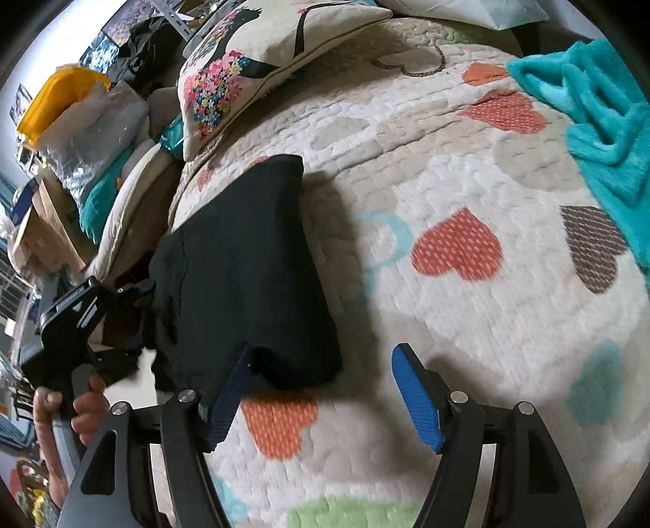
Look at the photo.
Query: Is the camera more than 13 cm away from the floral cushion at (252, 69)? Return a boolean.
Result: True
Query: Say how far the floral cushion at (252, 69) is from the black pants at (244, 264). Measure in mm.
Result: I get 291 mm.
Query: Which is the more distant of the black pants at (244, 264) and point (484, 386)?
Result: The black pants at (244, 264).
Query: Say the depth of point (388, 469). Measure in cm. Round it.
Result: Around 11 cm.
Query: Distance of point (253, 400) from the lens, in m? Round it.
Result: Maybe 0.17 m.
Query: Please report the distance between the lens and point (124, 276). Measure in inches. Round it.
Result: Approximately 36 in.
